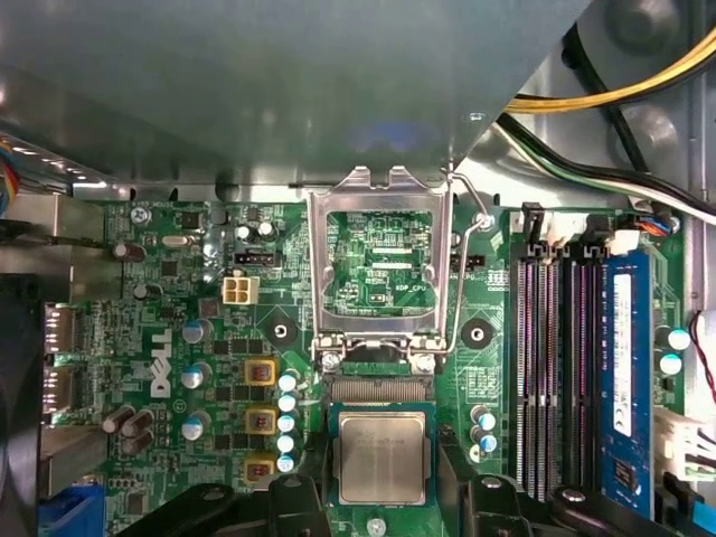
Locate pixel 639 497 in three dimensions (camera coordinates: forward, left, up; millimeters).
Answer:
(140, -90, -72)

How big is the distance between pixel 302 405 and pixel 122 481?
0.08m

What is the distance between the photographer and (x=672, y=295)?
0.559 ft

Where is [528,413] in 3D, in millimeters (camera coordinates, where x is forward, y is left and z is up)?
(164, -64, -52)

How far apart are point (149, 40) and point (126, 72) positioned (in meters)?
0.01

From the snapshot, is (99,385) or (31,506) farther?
(99,385)

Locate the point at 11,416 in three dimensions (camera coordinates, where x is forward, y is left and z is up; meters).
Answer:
(0.117, 0.092, -0.038)

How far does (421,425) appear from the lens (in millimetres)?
151

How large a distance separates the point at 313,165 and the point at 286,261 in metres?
0.04

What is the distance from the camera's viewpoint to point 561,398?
167 millimetres

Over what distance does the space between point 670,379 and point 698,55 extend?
114 millimetres

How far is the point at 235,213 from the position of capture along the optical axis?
0.17 meters

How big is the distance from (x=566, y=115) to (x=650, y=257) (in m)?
0.08

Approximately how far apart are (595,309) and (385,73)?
0.407 ft

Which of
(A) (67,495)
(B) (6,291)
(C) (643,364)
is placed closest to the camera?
(B) (6,291)

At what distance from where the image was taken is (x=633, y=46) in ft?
0.61

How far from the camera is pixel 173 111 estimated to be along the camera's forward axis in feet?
0.34

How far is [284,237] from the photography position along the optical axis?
0.566ft

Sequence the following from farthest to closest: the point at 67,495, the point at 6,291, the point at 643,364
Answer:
the point at 67,495, the point at 643,364, the point at 6,291

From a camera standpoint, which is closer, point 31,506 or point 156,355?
point 31,506

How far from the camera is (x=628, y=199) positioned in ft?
0.58

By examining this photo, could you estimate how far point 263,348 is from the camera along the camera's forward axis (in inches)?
6.73

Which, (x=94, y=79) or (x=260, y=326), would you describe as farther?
(x=260, y=326)
